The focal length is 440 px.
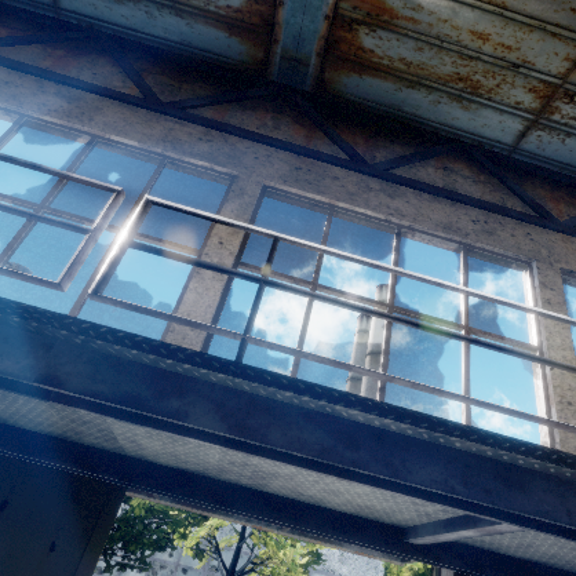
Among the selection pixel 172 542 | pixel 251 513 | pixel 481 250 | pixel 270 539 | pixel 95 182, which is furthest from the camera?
pixel 172 542

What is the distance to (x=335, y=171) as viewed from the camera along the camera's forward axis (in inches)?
237

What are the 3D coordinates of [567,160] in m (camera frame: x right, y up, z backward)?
(4.33, 1.98, -6.64)

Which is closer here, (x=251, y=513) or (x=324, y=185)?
(x=251, y=513)

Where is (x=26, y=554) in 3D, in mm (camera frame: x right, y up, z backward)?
(-2016, -2064, -3537)

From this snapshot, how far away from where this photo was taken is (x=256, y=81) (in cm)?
673

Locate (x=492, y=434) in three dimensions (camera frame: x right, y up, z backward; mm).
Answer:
(788, -561, -1674)

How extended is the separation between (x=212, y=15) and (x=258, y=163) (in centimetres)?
231

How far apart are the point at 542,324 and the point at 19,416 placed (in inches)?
211

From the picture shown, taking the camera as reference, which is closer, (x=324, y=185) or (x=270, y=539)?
(x=324, y=185)

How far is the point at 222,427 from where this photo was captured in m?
1.64

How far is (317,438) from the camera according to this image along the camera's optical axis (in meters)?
1.67

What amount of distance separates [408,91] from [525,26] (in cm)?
163

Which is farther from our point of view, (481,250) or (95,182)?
(481,250)

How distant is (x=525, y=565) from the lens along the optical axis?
135 inches

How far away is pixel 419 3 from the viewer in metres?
5.45

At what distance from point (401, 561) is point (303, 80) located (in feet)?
21.7

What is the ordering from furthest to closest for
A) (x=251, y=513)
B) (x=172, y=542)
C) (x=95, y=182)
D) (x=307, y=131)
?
1. (x=172, y=542)
2. (x=307, y=131)
3. (x=251, y=513)
4. (x=95, y=182)

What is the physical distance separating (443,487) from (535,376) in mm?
4176

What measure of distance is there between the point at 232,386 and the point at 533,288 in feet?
16.9

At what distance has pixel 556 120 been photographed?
6.19 metres

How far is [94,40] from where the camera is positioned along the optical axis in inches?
262

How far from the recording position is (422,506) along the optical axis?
8.81 ft
